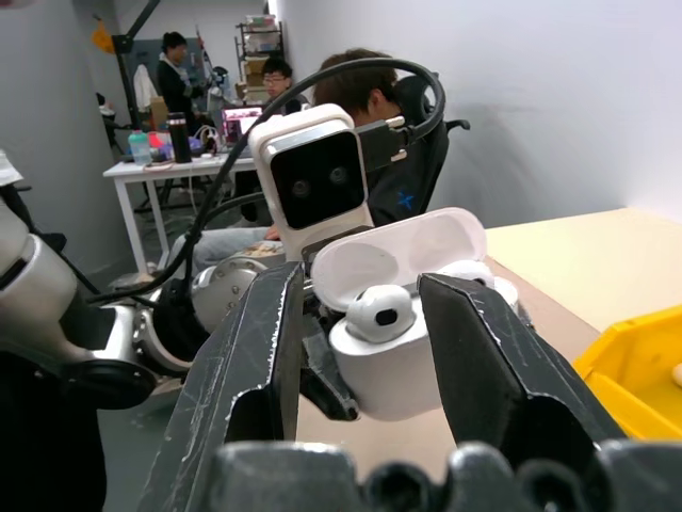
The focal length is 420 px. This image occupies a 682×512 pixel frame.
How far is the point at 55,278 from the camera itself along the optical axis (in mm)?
267

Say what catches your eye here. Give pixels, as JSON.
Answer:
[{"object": "case", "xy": [395, 369]}]

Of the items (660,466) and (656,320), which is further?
(656,320)

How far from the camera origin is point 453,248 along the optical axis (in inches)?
6.18

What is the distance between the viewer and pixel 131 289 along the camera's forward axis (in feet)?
1.00

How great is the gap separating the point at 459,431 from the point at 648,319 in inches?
13.55

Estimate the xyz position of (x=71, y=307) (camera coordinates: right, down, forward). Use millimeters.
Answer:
(-179, 36, 283)

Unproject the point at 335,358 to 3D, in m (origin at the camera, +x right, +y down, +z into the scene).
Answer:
(0.000, 0.033, 0.134)

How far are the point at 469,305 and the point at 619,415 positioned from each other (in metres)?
0.31

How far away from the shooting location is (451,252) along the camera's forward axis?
15.6 centimetres

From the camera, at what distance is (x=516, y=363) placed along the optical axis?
6.3 cm

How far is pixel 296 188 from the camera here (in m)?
0.18

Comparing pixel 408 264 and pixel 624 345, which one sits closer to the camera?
pixel 408 264

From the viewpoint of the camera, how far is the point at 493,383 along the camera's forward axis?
0.07m

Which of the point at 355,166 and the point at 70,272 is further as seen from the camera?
the point at 70,272

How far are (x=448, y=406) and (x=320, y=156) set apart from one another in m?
0.12

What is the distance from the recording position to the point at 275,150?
0.557 ft
